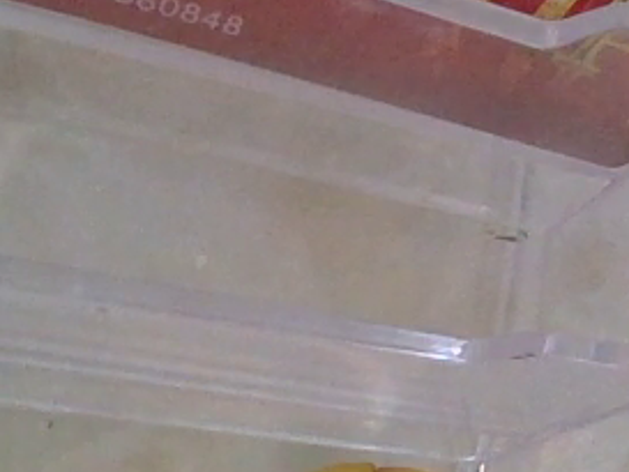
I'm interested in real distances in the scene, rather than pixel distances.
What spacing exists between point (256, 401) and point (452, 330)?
3.3 centimetres

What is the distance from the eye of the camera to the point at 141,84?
0.127m

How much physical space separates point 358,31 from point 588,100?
2.8cm

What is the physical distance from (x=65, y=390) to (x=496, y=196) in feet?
0.233

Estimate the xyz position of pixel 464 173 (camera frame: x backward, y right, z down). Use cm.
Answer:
(-14.3, 2.4, -1.0)

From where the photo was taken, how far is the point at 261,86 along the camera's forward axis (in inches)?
3.98

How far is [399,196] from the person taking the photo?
5.48 inches

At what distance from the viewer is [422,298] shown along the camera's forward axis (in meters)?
0.140

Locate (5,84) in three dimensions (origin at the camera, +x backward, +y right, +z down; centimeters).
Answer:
(-12.2, -4.1, -2.0)

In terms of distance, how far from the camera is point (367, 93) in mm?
102

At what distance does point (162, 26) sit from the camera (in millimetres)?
93

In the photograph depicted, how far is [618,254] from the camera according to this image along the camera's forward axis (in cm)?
15.2

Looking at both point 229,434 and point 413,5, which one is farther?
point 229,434

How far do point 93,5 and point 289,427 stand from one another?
6.8 cm

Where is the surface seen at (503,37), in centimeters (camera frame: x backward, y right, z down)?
(-9.2, 2.0, -2.1)

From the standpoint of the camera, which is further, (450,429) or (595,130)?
(450,429)

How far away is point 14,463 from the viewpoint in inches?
4.79

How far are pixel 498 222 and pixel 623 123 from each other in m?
0.043

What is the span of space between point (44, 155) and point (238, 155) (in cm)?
2.6

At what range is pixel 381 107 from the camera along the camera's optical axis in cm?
10.4
